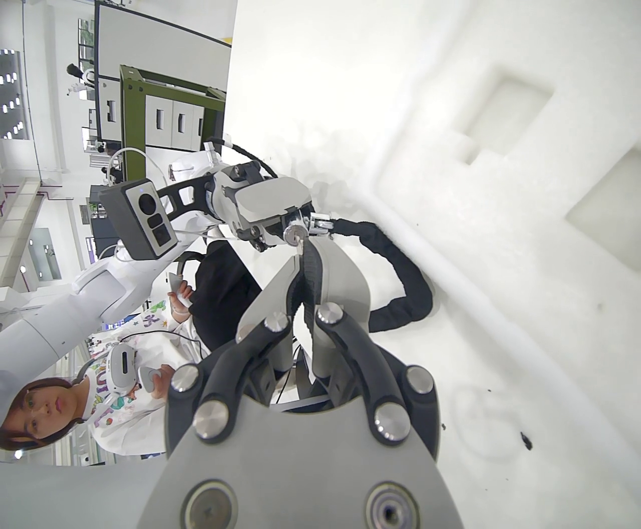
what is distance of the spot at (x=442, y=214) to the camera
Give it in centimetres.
17.4 centimetres, roughly.
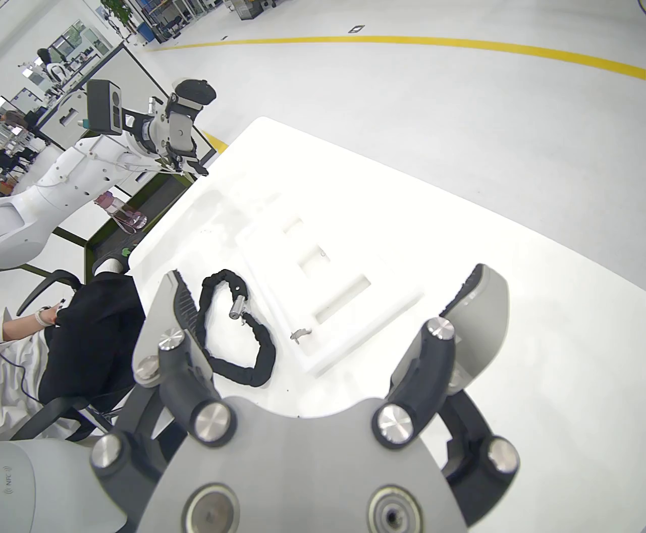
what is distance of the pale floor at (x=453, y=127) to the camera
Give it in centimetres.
124.4 centimetres, roughly.
